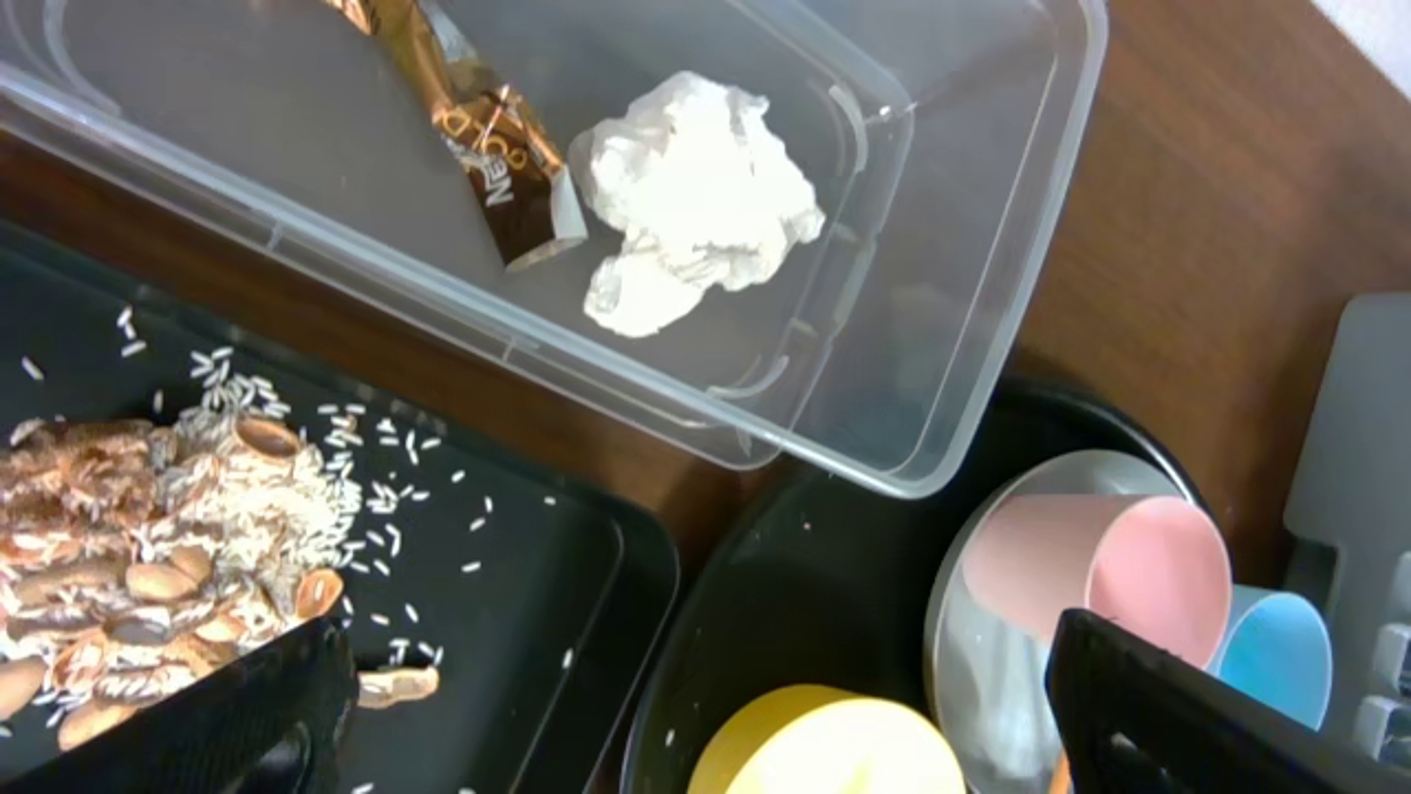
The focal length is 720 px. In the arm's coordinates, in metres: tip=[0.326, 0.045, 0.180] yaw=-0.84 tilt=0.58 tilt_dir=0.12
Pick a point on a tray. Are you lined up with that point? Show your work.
Tray: pixel (541, 620)
Where the gripper would land: (528, 490)
Gap right in the image ≈ 0.005 m
Gap up in the image ≈ -0.051 m
Image right, in the arm's axes = (cos(yaw), sin(yaw)) = (cos(-0.84), sin(-0.84)) = (0.667, -0.745)
Image up, in the arm's axes = (-sin(yaw), cos(yaw)) = (0.745, 0.667)
Move = gap right × image right + gap up × image up = 0.005 × (0.667, -0.745) + (-0.051) × (0.745, 0.667) = (-0.035, -0.038) m
Target = tip + move = (0.326, 0.045) + (-0.035, -0.038) = (0.291, 0.007) m
Distance to move = √((-0.035)² + (-0.038)²) = 0.052 m
Lined up (within 0.02 m)? 0.052 ≥ 0.02, so no
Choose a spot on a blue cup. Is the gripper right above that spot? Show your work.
Blue cup: pixel (1271, 662)
Where the gripper would land: (528, 490)
Gap right in the image ≈ 0.315 m
Gap up in the image ≈ -0.081 m
Image right, in the arm's axes = (cos(yaw), sin(yaw)) = (cos(-0.84), sin(-0.84)) = (0.667, -0.745)
Image up, in the arm's axes = (-sin(yaw), cos(yaw)) = (0.745, 0.667)
Move = gap right × image right + gap up × image up = 0.315 × (0.667, -0.745) + (-0.081) × (0.745, 0.667) = (0.150, -0.289) m
Target = tip + move = (0.326, 0.045) + (0.150, -0.289) = (0.476, -0.244) m
Distance to move = √(0.150² + (-0.289)²) = 0.326 m
Lined up (within 0.02 m)? 0.326 ≥ 0.02, so no
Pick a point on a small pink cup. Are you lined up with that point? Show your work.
Small pink cup: pixel (1129, 576)
Where the gripper would land: (528, 490)
Gap right in the image ≈ 0.241 m
Gap up in the image ≈ -0.039 m
Image right, in the arm's axes = (cos(yaw), sin(yaw)) = (cos(-0.84), sin(-0.84)) = (0.667, -0.745)
Image up, in the arm's axes = (-sin(yaw), cos(yaw)) = (0.745, 0.667)
Move = gap right × image right + gap up × image up = 0.241 × (0.667, -0.745) + (-0.039) × (0.745, 0.667) = (0.132, -0.206) m
Target = tip + move = (0.326, 0.045) + (0.132, -0.206) = (0.458, -0.161) m
Distance to move = √(0.132² + (-0.206)²) = 0.245 m
Lined up (within 0.02 m)? 0.245 ≥ 0.02, so no
